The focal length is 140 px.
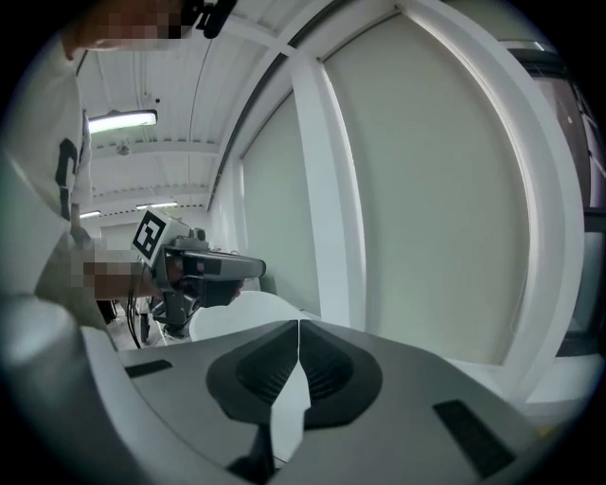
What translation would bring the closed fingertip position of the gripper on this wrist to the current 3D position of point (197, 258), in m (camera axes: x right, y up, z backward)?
(-0.127, 0.041, -0.054)

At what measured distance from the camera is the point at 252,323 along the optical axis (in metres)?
1.053

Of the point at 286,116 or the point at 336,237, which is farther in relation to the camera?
the point at 286,116

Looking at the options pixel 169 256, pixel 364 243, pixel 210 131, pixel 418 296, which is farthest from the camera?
pixel 210 131

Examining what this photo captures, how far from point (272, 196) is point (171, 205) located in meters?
3.719

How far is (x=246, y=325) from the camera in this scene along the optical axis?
1034 millimetres

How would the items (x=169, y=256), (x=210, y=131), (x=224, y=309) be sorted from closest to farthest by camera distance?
(x=169, y=256), (x=224, y=309), (x=210, y=131)

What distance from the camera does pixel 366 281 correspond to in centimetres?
74.3

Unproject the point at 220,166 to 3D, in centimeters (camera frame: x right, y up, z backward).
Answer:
(-158.4, 160.7, -234.7)

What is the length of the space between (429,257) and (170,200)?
5.212 metres

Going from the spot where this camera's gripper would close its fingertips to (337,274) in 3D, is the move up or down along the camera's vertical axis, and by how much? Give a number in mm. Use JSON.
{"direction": "down", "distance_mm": 75}

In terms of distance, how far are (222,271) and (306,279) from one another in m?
0.993

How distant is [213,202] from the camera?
3776 millimetres

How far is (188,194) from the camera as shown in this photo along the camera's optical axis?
3.089 meters

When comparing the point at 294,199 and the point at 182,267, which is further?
the point at 294,199

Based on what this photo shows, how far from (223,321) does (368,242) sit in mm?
1138

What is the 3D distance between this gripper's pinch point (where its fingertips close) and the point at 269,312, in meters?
1.110

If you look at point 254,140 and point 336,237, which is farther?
point 254,140

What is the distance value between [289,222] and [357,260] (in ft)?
2.284

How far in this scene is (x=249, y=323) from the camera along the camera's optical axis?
3.441 ft

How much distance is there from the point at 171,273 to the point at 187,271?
0.022 m

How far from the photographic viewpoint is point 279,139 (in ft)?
3.877

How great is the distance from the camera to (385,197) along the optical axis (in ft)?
1.987

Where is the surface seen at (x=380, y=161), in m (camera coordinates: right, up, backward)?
(0.386, 0.428, -0.589)

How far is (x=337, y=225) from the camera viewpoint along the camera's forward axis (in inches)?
25.97

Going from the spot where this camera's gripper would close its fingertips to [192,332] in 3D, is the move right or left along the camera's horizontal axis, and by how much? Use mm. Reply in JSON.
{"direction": "left", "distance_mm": 623}

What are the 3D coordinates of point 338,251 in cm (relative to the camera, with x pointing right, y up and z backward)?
(17.8, -1.4, -67.5)
